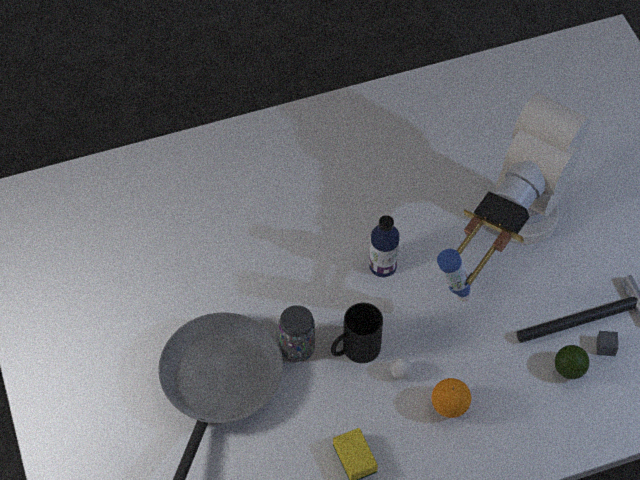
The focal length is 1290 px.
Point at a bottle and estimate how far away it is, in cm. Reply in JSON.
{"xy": [384, 247], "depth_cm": 254.4}
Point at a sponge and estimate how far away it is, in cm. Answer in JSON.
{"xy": [355, 454], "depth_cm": 238.9}
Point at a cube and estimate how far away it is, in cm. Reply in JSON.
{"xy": [607, 343], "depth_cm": 251.3}
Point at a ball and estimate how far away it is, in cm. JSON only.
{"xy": [401, 368], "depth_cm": 247.8}
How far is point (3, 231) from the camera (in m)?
2.700
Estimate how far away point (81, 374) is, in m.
2.516
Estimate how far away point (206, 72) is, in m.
3.734
